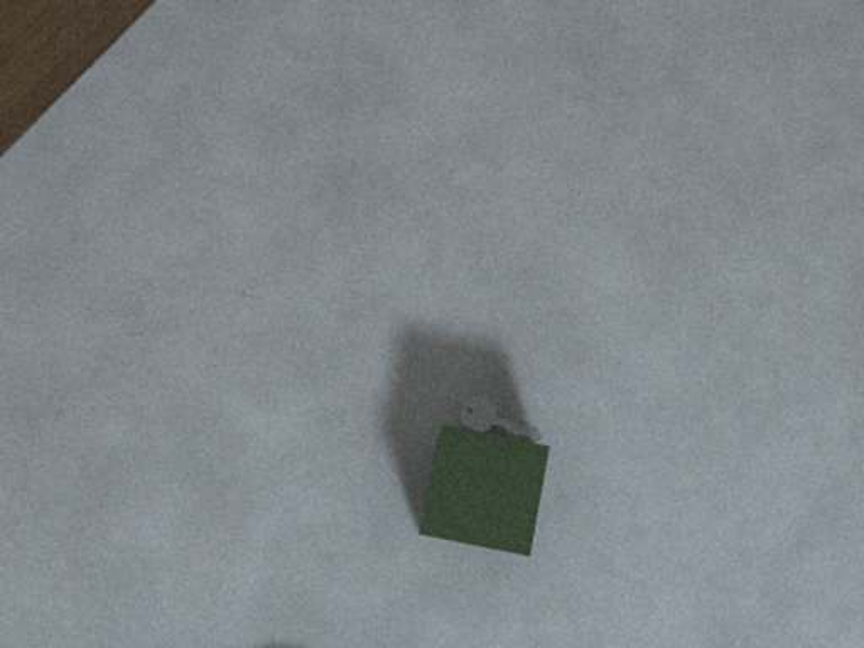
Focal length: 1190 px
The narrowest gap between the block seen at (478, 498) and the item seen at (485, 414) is 0.5cm.
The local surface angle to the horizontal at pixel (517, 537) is 0°.
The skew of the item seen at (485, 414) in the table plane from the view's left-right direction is 22°.
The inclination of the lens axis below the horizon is 80°.
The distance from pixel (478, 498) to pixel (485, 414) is 7.8cm.
